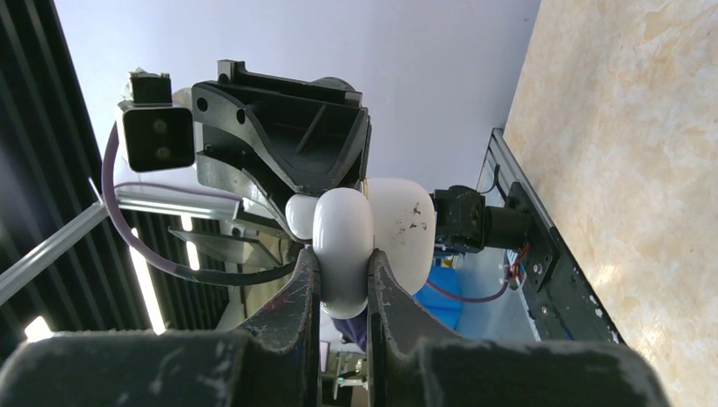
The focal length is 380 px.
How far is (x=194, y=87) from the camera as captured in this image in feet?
0.70

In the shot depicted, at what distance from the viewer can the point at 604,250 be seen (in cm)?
38.0

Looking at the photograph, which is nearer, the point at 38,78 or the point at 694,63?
the point at 694,63

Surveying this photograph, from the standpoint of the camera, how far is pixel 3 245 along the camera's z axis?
2.10 meters

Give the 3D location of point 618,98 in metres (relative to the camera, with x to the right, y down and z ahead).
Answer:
(0.267, -0.108, 0.384)

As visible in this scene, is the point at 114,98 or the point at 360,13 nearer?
the point at 360,13

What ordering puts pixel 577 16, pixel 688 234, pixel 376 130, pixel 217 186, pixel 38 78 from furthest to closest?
pixel 38 78
pixel 376 130
pixel 577 16
pixel 688 234
pixel 217 186

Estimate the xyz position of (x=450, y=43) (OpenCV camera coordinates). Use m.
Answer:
(0.174, -0.306, 0.718)

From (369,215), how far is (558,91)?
50.2cm

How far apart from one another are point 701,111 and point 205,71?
801 mm

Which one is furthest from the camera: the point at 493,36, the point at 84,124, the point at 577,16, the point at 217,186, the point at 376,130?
the point at 84,124

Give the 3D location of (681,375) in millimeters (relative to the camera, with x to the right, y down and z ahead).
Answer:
(237, 126, 273)

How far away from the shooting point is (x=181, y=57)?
77.6 cm

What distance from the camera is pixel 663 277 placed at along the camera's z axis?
299 millimetres

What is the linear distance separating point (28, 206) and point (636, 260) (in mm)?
2875

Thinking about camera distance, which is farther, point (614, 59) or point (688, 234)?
point (614, 59)

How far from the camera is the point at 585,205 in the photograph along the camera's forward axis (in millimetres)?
423

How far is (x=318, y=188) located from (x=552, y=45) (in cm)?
55.8

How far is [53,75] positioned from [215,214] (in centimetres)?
206.0

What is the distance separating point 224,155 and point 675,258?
34.2 cm

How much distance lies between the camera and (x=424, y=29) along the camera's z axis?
71.0 cm

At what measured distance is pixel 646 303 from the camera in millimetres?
314

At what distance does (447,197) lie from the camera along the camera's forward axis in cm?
54.1
